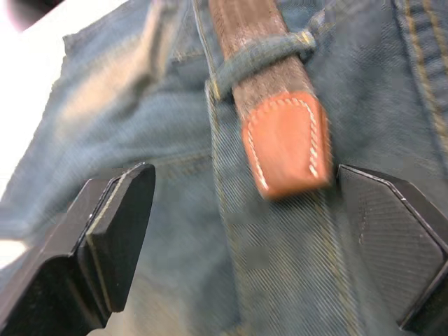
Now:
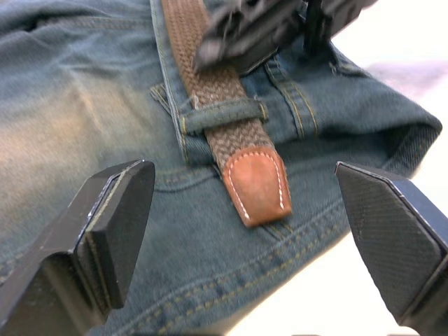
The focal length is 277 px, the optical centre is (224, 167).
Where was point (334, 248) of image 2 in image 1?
out of view
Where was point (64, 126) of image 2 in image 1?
hidden
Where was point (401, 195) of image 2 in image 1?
on the gripper
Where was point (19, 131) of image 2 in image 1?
hidden
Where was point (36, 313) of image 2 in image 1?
on the gripper
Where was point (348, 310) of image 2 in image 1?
out of view
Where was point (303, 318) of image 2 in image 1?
out of view
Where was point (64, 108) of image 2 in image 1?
hidden
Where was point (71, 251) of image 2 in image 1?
on the gripper
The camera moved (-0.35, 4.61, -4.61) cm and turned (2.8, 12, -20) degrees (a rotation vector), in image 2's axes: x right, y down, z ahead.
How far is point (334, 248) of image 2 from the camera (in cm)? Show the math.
Same point in image 1: out of view, so can't triangulate
Estimated depth ≈ 14.0 cm
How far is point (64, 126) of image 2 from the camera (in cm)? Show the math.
Same point in image 1: hidden, so can't triangulate
Estimated depth ≈ 18.8 cm
